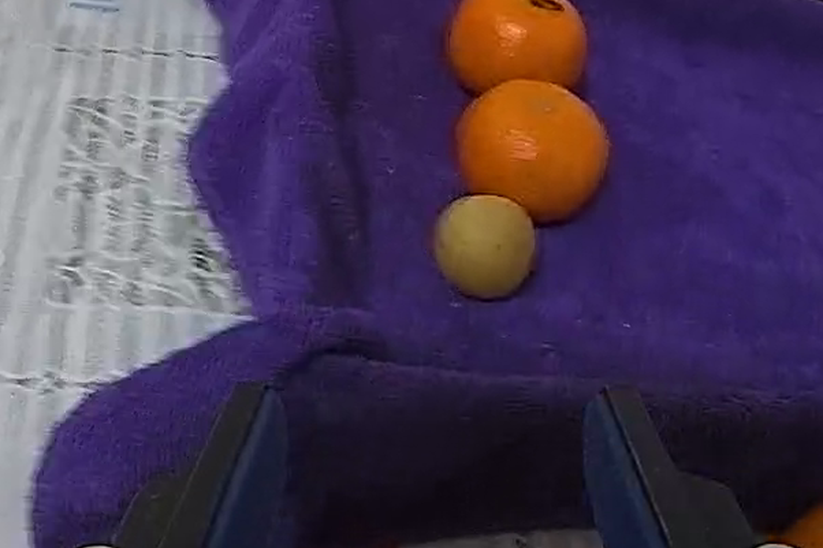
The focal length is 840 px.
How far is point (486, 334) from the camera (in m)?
0.193
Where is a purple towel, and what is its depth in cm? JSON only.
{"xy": [771, 257], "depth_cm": 24.4}
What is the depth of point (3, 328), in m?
0.164
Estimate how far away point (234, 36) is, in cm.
25.1
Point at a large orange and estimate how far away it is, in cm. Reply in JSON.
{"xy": [528, 140], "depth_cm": 21.2}
